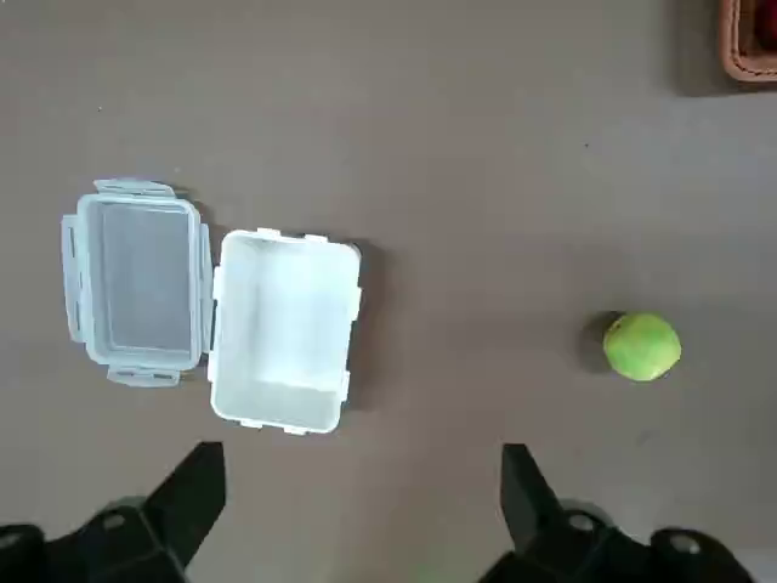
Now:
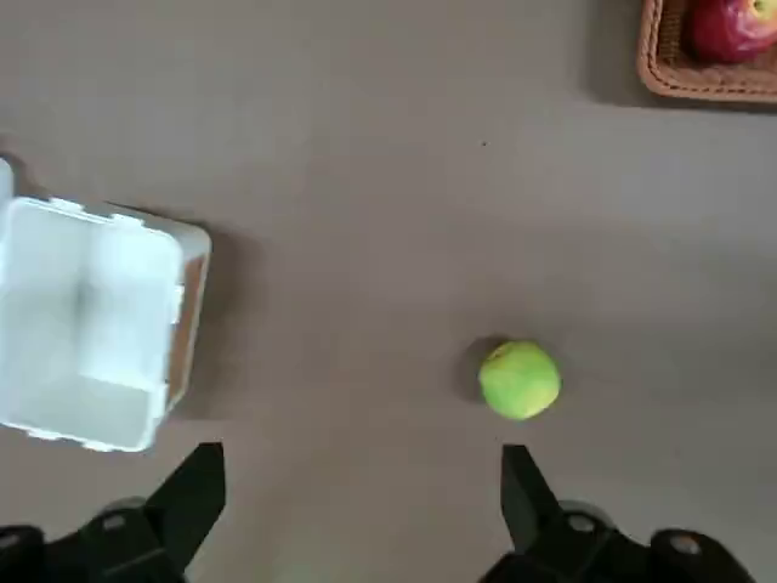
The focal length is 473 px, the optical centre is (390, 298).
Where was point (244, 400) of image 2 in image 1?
[395, 389]
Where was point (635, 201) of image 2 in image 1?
[727, 176]
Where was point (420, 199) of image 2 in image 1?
[535, 198]
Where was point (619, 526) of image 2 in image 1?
[749, 482]
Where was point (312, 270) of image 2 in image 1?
[447, 269]
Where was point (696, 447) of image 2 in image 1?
out of view
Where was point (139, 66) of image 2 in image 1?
[297, 119]
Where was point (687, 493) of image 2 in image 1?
out of view
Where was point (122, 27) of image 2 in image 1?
[284, 91]
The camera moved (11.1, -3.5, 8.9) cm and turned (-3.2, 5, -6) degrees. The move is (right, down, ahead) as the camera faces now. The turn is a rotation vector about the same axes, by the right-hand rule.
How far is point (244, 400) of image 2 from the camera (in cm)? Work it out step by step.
Match in image 1: (395, 389)
Lens distortion: small
With the camera's turn undone = (395, 389) rotated by (3.2, -5, 6) degrees = (346, 360)
Shift in x = 346 - 244 = 102 px
Pixels from centre = 346 - 390 = -44 px
Depth = (focal length * move right - pixels from centre * move ahead) / shift = (473 * 11.1 - (-44) * 8.9) / 102 = (5250.3 - (-391.6)) / 102 = 5641.9 / 102 = 55.3 cm
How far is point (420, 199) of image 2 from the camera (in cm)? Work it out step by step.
Match in image 1: (535, 198)
Lens distortion: small
With the camera's turn undone = (535, 198) rotated by (3.2, -5, 6) degrees = (503, 186)
Shift in x = 503 - 420 = 83 px
Pixels from centre = 503 - 390 = 113 px
Depth = (focal length * move right - pixels from centre * move ahead) / shift = (473 * 11.1 - 113 * 8.9) / 83 = (5250.3 - 1005.7) / 83 = 4244.6 / 83 = 51.1 cm
